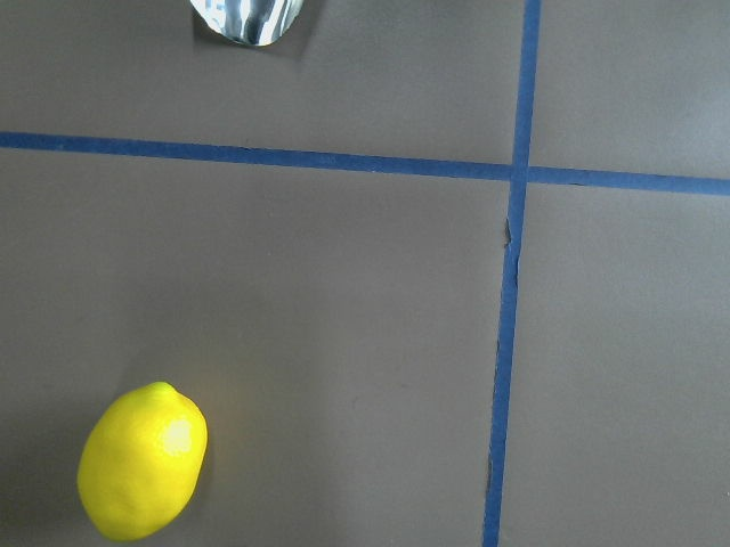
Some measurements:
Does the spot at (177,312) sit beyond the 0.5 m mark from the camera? No.
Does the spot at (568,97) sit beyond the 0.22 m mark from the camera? Yes.
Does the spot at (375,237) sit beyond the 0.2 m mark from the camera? Yes.
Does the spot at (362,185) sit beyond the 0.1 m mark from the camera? Yes.
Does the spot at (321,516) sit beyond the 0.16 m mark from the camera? Yes.
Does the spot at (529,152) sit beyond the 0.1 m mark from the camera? Yes.
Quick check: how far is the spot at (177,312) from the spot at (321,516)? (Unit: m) 0.160 m.
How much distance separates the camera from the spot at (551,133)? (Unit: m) 0.333 m.
